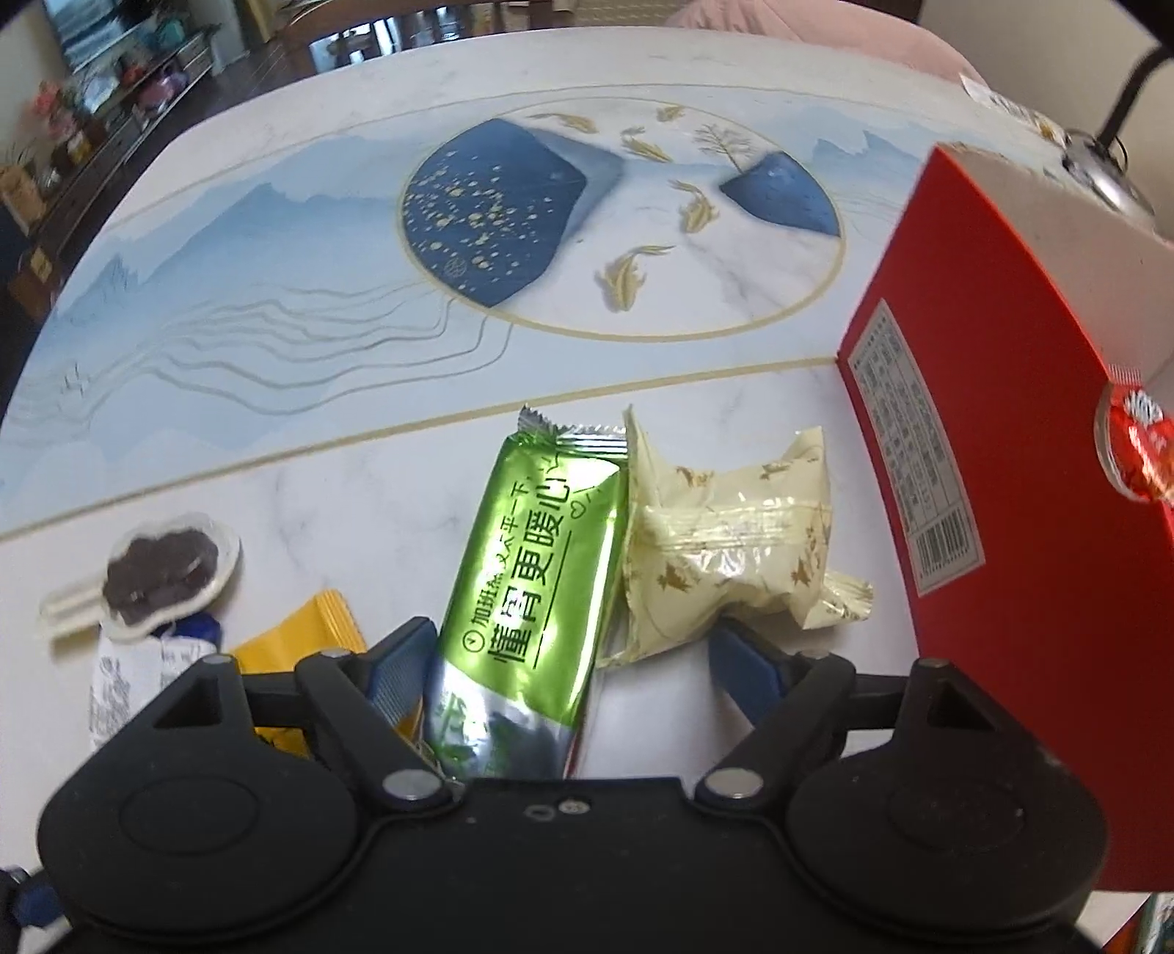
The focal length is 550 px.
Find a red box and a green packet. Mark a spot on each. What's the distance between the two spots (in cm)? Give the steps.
Red box: pixel (1037, 577), depth ≈ 10.1 cm
Green packet: pixel (532, 601), depth ≈ 13.1 cm
Offset in the image plane ≈ 12.8 cm
Depth offset = 13.1 - 10.1 = 3.0 cm
Straight-line distance = sqrt(offset in the image plane^2 + depth offset^2) = sqrt(12.8^2 + 3.0^2) = 13.1 cm
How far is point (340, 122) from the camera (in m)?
0.317
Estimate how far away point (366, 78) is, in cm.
35.9
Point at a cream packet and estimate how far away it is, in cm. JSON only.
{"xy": [735, 541], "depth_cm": 12.9}
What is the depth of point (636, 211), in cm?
25.1
